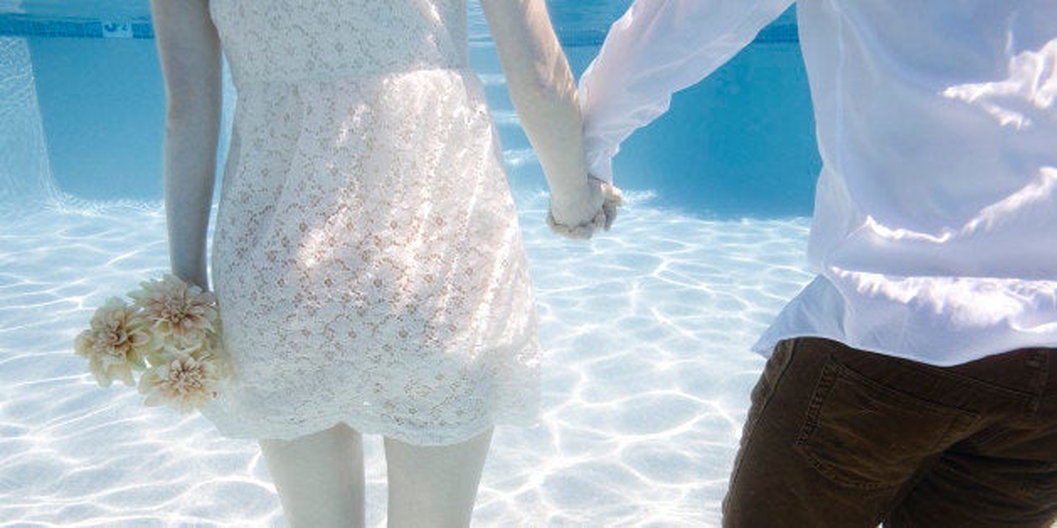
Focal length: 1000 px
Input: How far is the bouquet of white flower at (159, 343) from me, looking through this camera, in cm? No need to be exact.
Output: Approximately 126 cm.
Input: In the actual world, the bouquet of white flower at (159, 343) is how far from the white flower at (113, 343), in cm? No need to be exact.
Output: Around 6 cm, point to point.
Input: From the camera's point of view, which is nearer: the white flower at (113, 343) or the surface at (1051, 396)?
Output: Looks like the surface at (1051, 396).
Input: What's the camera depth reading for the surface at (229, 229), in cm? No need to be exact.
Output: Approximately 126 cm.
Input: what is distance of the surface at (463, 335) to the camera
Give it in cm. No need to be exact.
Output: 125 cm or so.
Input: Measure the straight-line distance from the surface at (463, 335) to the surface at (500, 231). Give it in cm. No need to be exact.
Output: Around 15 cm.
